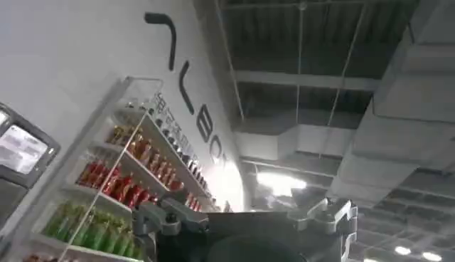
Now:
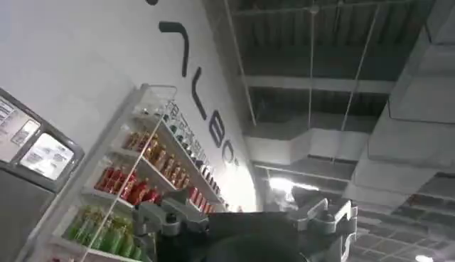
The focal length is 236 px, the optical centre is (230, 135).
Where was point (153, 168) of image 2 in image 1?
[137, 162]
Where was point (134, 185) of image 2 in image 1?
[117, 180]
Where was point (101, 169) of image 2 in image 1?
[83, 163]
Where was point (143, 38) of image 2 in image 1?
[128, 29]
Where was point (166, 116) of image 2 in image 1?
[151, 110]
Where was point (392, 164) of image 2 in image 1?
[375, 160]
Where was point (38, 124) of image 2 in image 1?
[7, 116]
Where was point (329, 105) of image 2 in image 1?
[316, 102]
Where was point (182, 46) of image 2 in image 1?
[169, 39]
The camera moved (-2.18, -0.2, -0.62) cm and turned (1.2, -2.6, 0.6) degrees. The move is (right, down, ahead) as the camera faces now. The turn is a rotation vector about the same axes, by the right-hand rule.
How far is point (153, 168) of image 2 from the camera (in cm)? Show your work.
Same point in image 1: (137, 162)
Lens distortion: small
Corrected for the turn = (137, 162) rotated by (-1.2, 2.6, -0.6) degrees = (149, 167)
Disparity in x = 149 - 153 = -4 px, too small to triangulate
Depth ≈ 175.4 cm
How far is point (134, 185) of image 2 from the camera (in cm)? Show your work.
Same point in image 1: (117, 180)
Lens distortion: small
Corrected for the turn = (117, 180) rotated by (-1.2, 2.6, -0.6) degrees = (130, 185)
Disparity in x = 130 - 134 = -4 px, too small to triangulate
Depth ≈ 181.4 cm
